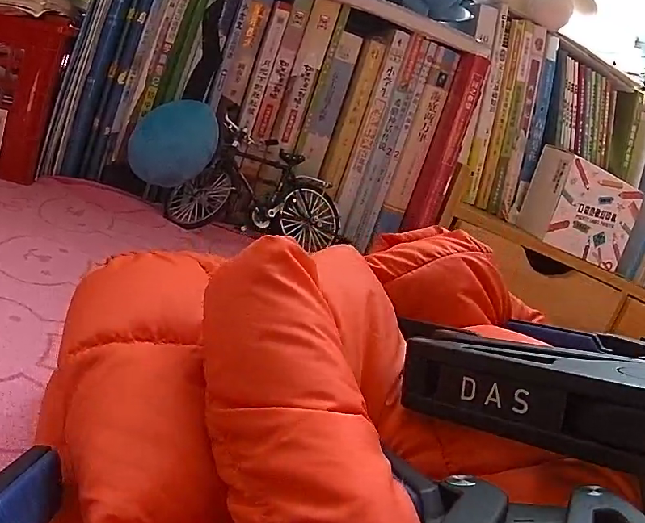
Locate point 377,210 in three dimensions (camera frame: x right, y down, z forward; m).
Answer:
(0.053, -0.049, 0.575)

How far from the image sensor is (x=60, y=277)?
1.012 ft

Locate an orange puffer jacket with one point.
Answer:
(212,370)

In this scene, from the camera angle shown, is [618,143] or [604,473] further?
[618,143]

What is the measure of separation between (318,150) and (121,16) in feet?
0.69

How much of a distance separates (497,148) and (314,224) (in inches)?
8.82

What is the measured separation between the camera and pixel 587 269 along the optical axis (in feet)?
1.94

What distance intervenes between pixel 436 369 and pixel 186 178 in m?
0.35

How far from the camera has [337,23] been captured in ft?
1.68

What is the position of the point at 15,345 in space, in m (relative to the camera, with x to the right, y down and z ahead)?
(-0.129, 0.035, 0.231)

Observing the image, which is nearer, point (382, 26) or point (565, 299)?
point (382, 26)

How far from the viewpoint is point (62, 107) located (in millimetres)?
442

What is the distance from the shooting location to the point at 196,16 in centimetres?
46.3

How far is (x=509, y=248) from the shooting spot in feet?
1.85

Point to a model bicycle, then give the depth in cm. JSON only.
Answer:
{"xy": [251, 194], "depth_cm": 50.5}

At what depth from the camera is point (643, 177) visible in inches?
24.61

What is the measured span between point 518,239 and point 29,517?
539 mm

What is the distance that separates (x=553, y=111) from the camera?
0.61m

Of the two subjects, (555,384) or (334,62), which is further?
(334,62)
